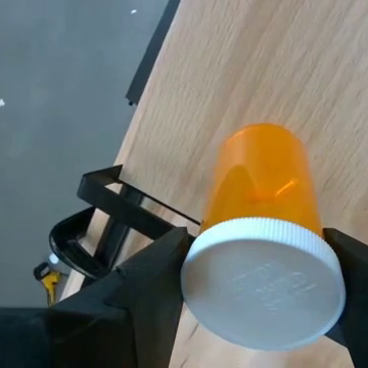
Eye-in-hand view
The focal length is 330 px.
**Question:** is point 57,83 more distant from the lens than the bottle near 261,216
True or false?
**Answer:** true

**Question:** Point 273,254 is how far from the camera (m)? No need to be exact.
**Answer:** approximately 0.08 m

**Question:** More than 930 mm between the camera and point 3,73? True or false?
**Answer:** true

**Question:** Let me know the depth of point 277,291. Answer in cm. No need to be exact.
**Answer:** approximately 8 cm

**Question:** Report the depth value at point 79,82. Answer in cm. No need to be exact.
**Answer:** approximately 136 cm

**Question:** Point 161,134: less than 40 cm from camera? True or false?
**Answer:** true

